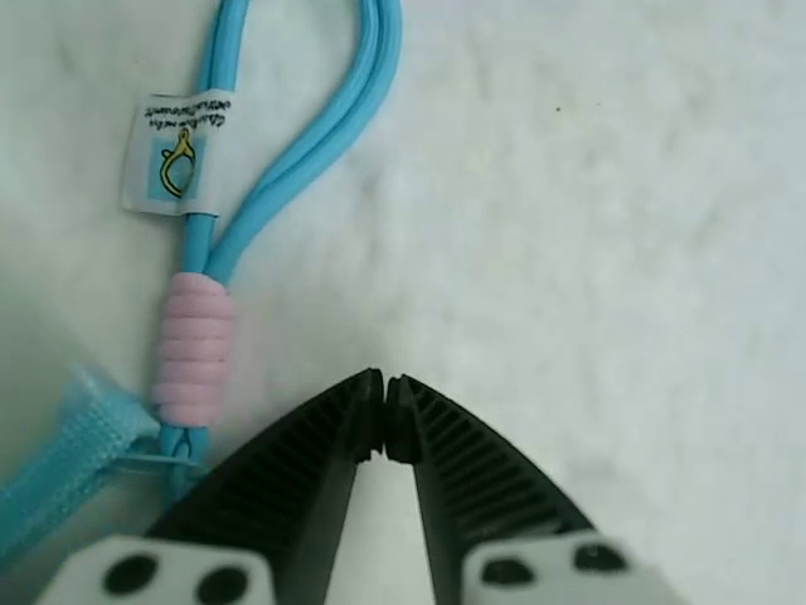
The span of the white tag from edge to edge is 27 mm.
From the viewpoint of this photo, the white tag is 162 mm away.
